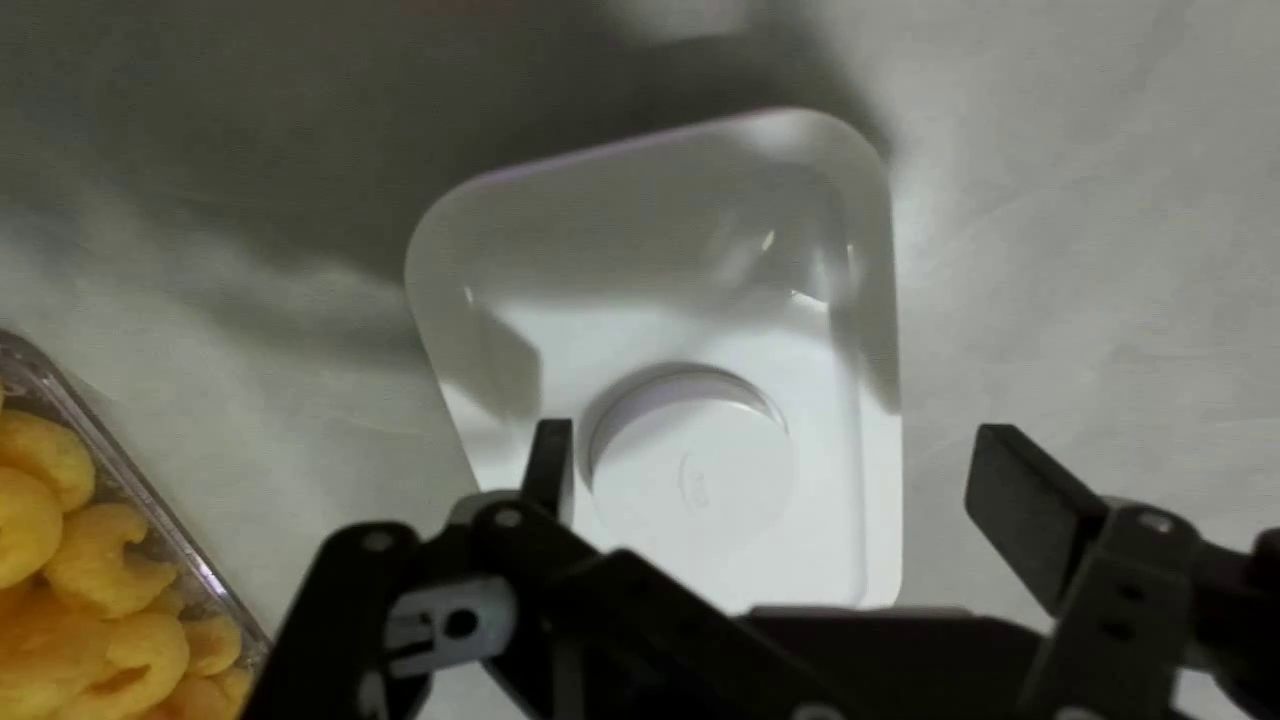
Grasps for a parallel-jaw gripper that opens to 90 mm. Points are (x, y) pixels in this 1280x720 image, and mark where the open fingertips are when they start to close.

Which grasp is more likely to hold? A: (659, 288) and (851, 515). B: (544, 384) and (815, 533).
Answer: B

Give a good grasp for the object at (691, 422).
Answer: [[549, 487], [832, 438]]

